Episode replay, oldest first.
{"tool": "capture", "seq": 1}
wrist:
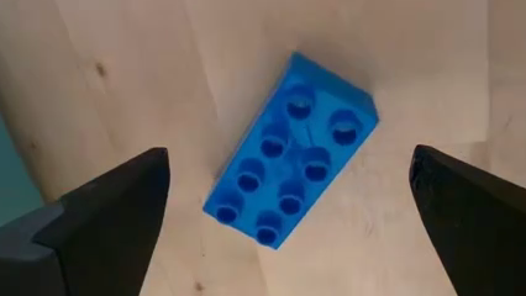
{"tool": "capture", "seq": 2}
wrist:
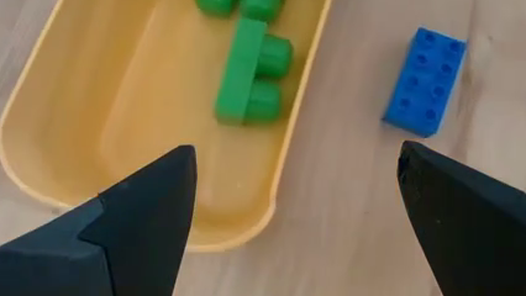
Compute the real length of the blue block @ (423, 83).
2.7 inches
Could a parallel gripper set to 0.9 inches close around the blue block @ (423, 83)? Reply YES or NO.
NO
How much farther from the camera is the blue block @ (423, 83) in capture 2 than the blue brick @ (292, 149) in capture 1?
4.6 inches
